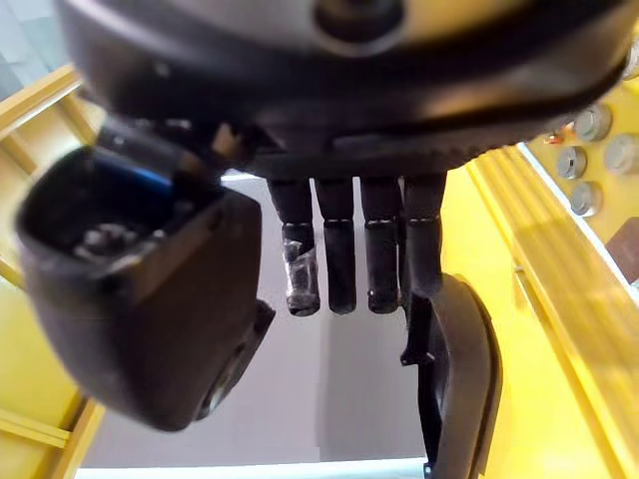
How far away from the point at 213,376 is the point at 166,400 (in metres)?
0.013

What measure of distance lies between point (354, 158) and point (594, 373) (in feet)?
0.416

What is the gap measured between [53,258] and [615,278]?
194 millimetres

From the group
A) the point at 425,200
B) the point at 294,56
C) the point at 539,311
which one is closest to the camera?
the point at 294,56

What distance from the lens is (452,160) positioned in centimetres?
6.9

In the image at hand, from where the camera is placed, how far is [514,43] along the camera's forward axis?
0.145 ft

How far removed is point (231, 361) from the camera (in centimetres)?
7.9

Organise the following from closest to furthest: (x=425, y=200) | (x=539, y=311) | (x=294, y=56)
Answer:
1. (x=294, y=56)
2. (x=425, y=200)
3. (x=539, y=311)

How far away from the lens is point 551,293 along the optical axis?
0.446 ft

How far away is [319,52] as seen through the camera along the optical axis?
1.68 inches

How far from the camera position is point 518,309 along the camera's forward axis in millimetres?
157

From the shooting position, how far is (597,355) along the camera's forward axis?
11.8 cm

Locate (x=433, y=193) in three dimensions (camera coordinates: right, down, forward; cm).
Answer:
(3.6, -1.8, 10.3)

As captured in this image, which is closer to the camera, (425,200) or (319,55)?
(319,55)

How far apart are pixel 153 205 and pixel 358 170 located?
44 millimetres

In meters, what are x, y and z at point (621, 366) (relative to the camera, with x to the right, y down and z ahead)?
(0.112, 0.046, 0.114)

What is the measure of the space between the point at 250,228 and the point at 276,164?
0.016 m

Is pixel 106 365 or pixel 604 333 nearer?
pixel 106 365

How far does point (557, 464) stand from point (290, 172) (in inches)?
6.41

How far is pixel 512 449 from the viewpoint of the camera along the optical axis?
171 millimetres

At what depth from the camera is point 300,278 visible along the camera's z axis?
4.53 inches

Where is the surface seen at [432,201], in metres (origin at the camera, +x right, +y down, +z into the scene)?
(0.037, -0.016, 0.106)
